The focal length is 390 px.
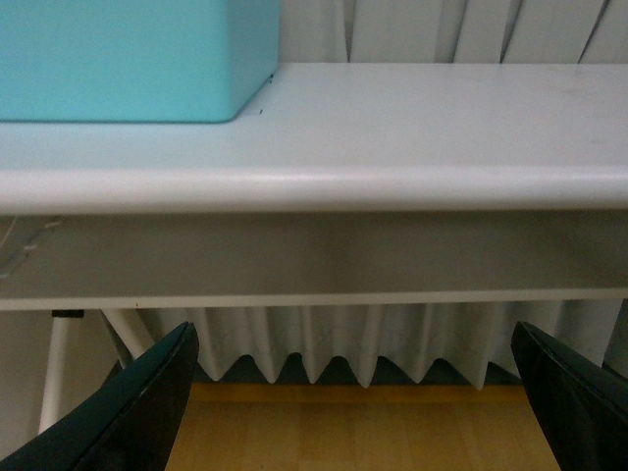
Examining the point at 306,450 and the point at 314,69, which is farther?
the point at 306,450

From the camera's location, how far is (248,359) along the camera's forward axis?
36.02 inches

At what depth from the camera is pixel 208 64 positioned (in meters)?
0.261

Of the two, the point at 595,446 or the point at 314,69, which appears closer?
the point at 595,446

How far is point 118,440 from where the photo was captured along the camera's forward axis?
0.218 ft

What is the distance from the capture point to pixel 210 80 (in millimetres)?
267

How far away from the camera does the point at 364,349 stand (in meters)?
0.842

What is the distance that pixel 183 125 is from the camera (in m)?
0.274

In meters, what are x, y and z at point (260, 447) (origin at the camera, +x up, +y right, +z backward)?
(-0.427, -0.110, -0.804)

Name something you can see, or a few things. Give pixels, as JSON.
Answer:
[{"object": "turquoise box", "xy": [129, 59]}]

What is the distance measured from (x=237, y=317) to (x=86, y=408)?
0.792 metres

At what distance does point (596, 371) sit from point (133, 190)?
20.1cm

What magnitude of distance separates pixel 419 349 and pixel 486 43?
1.978 ft

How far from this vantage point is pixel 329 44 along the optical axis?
1.795ft

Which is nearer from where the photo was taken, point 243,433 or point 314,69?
point 314,69

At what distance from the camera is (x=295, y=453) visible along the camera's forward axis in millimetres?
796

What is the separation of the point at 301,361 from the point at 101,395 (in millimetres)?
876

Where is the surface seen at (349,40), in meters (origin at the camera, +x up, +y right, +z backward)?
(0.290, 0.052, -0.563)
